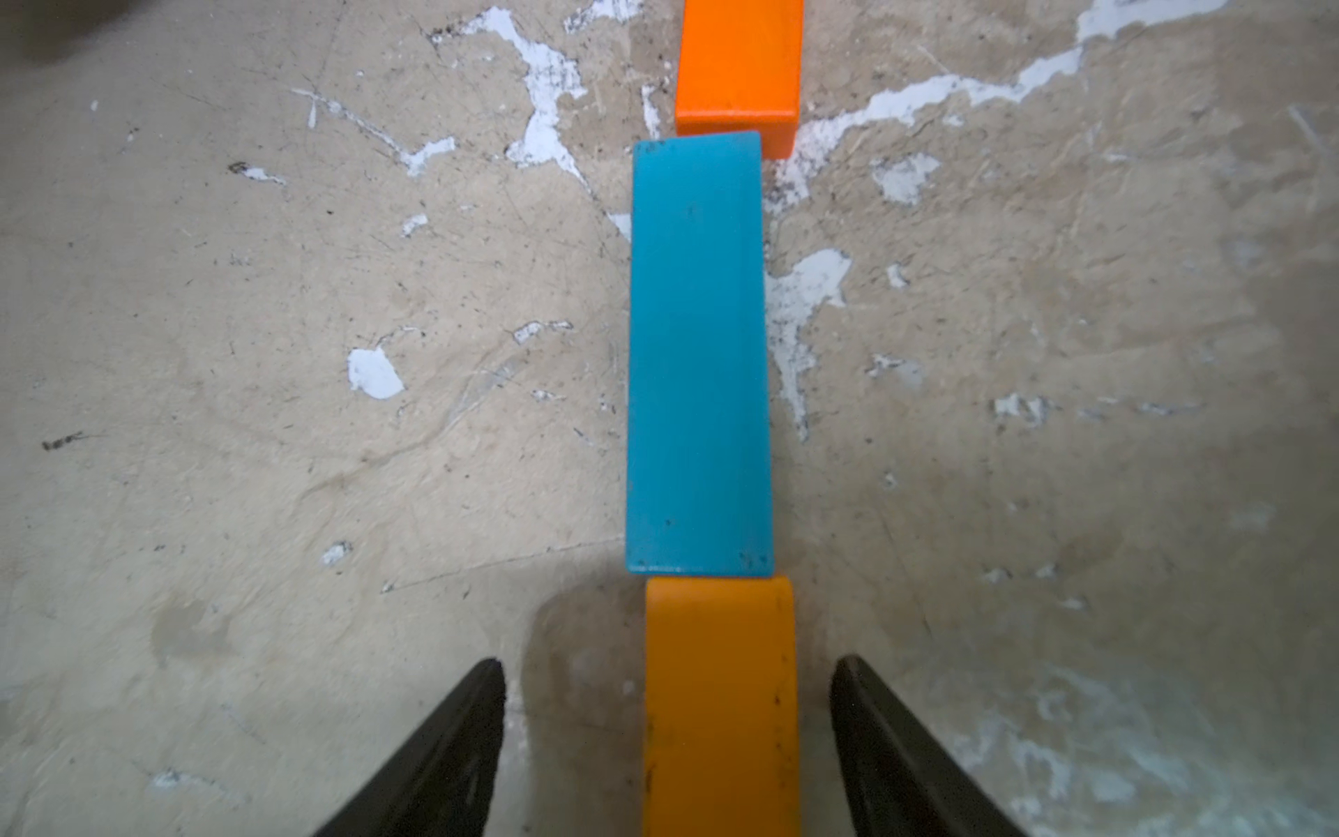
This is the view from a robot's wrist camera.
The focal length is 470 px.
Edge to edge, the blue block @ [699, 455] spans 1 in.
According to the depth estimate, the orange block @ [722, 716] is 3 in from the camera.
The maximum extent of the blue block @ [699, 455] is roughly 4 in.
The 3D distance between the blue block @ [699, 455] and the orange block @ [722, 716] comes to 2 in.
